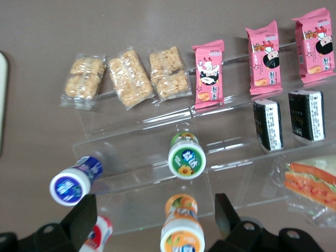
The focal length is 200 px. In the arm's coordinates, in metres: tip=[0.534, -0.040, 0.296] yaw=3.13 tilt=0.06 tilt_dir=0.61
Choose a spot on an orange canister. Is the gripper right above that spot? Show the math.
Orange canister: at (181, 234)
Where the gripper would land: (173, 128)
Error right in the picture ≈ 0.017 m
Error up in the picture ≈ -0.091 m
Picture right, in the arm's axes = (cos(yaw), sin(yaw)) = (cos(3.13), sin(3.13)) = (-1.000, 0.012)
Picture up, in the arm's axes = (-sin(yaw), cos(yaw)) = (-0.012, -1.000)
Move = error right · picture right + error up · picture up = 0.017 · (-1.000, 0.012) + (-0.091) · (-0.012, -1.000) = (-0.016, 0.091) m
Goal = tip + move = (0.534, -0.040) + (-0.016, 0.091) = (0.518, 0.051) m
Length of the move = √((-0.016)² + 0.091²) = 0.092 m
Lined up (within 0.02 m)? 0.092 ≥ 0.02, so no
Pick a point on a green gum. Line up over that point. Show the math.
Green gum: at (185, 158)
Where the gripper would land: (173, 128)
Error right in the picture ≈ 0.024 m
Error up in the picture ≈ -0.017 m
Picture right, in the arm's axes = (cos(yaw), sin(yaw)) = (cos(3.13), sin(3.13)) = (-1.000, 0.012)
Picture up, in the arm's axes = (-sin(yaw), cos(yaw)) = (-0.012, -1.000)
Move = error right · picture right + error up · picture up = 0.024 · (-1.000, 0.012) + (-0.017) · (-0.012, -1.000) = (-0.024, 0.017) m
Goal = tip + move = (0.534, -0.040) + (-0.024, 0.017) = (0.510, -0.023) m
Length of the move = √((-0.024)² + 0.017²) = 0.029 m
Lined up to begin with (within 0.02 m)? 0.029 ≥ 0.02, so no
